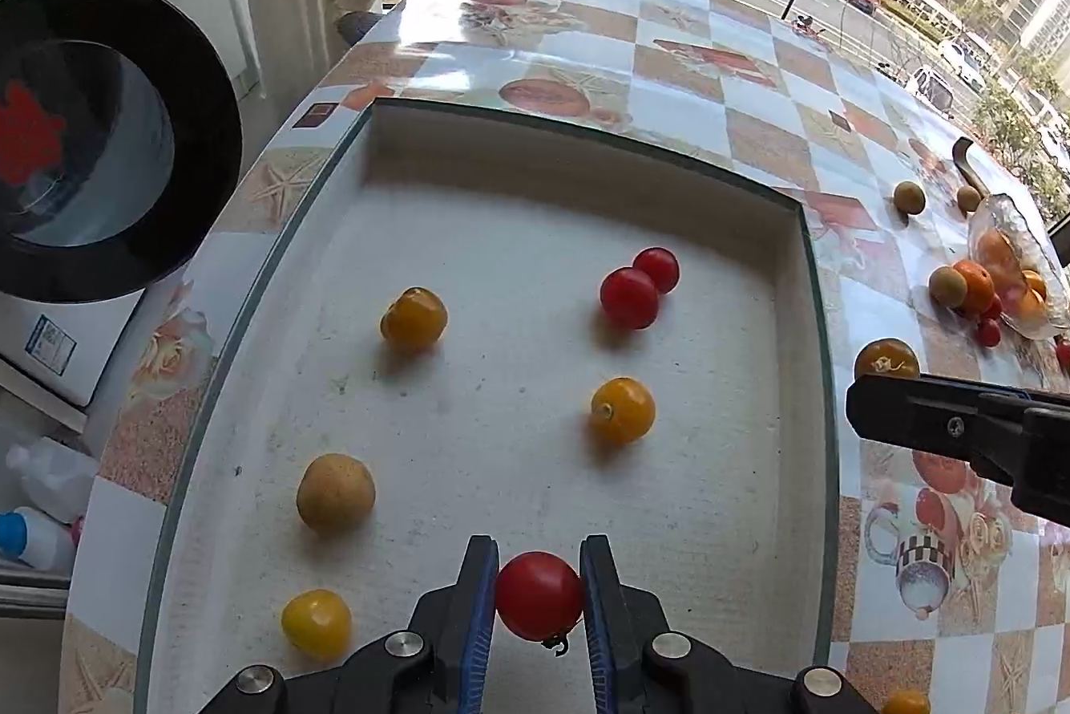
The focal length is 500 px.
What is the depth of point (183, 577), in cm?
12.3
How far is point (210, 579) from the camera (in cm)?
13.9
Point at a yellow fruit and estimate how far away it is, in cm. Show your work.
Position in the image: (621, 415)
Edge pixels: (622, 377), (622, 443)
Apparent size = 443 - 377 = 66 px
Physical size: about 2.2 cm
Depth = focal length * physical size / apparent size = 500 * 2.2 / 66 = 16.7 cm
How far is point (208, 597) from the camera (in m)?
0.14
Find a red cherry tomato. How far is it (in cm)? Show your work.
Position in the image: (630, 296)
Edge pixels: (629, 267), (629, 329)
Apparent size = 329 - 267 = 62 px
Physical size: about 2.4 cm
Depth = focal length * physical size / apparent size = 500 * 2.4 / 62 = 19.4 cm
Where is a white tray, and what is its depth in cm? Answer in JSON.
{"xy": [505, 213], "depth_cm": 20.6}
